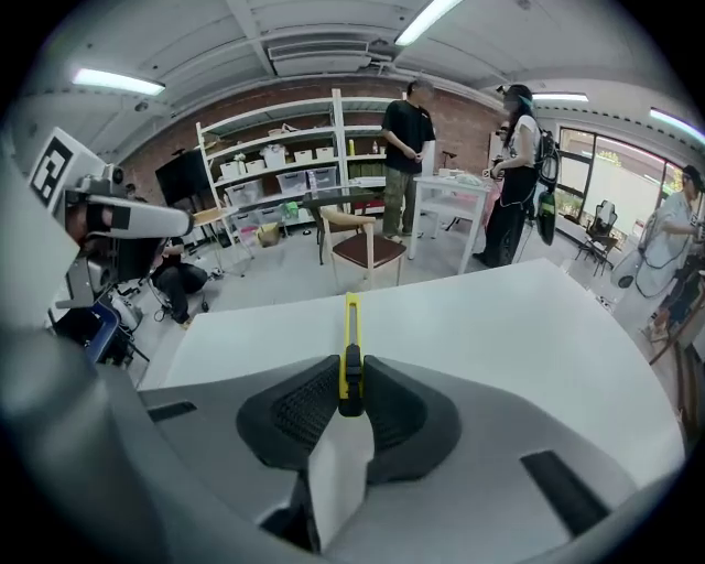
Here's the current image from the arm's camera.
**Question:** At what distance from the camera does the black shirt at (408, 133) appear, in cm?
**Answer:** It's about 125.0 centimeters away.

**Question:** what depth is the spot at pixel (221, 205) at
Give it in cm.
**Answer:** The camera is 209.2 centimeters from the spot at pixel (221, 205).

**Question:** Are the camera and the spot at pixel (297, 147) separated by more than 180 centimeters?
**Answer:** yes

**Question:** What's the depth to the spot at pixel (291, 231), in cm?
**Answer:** Around 253.9 centimeters.

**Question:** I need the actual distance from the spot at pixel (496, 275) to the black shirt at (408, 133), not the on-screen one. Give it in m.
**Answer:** Looks like 1.761 meters.

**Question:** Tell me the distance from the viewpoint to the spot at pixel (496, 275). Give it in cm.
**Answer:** Close to 20.6 centimeters.

